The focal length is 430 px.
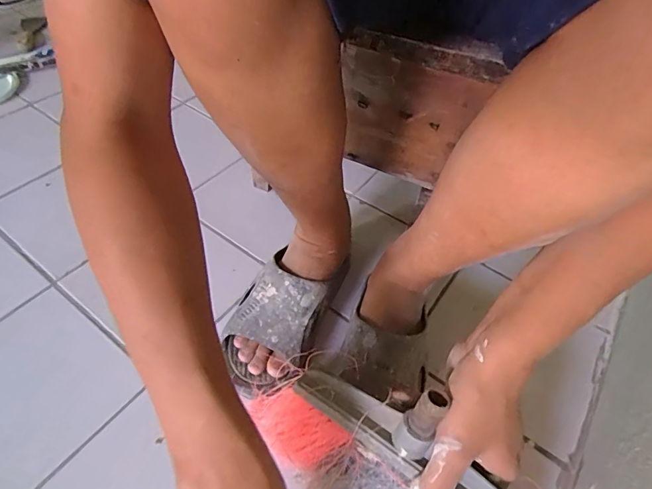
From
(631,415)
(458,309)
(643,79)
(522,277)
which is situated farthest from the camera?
(458,309)

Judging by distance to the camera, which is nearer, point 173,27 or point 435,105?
point 173,27

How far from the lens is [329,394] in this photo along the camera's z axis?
0.364 metres

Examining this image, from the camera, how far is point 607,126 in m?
0.202

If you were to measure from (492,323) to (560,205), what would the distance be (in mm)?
118

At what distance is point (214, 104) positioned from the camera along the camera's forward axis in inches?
11.26

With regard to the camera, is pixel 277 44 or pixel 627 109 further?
pixel 277 44

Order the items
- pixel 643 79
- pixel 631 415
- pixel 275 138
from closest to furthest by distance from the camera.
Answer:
1. pixel 643 79
2. pixel 275 138
3. pixel 631 415

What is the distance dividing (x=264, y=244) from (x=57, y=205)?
402mm

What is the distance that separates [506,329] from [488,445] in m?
0.086

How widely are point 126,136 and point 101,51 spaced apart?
5.3 cm

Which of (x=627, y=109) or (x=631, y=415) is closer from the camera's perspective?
(x=627, y=109)

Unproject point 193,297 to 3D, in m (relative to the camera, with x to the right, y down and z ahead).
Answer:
(-0.089, 0.035, 0.280)

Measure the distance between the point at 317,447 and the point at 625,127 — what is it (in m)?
0.340

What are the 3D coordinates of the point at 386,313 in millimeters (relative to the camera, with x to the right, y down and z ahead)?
(67, 77, 485)

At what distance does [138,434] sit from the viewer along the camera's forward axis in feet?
1.504

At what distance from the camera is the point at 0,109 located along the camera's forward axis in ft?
2.609

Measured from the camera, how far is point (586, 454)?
489 millimetres

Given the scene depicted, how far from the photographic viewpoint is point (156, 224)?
0.283 meters

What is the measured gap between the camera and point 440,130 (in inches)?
20.01

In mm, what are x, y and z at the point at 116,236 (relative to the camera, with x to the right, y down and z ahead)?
(-138, -5, 270)

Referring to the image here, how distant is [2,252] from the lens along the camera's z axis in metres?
0.674

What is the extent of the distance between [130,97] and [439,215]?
0.839ft
